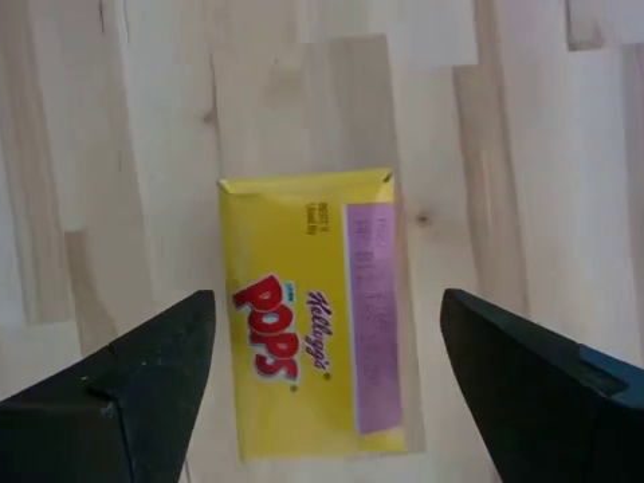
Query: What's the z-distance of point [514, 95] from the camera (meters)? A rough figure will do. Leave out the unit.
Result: 0.22
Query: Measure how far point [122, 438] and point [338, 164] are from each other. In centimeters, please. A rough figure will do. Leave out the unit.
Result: 18
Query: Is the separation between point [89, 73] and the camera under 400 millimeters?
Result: Yep
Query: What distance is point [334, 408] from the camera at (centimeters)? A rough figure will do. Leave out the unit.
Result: 10
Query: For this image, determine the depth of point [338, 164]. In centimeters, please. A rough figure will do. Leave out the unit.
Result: 22
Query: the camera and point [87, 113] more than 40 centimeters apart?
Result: Nope
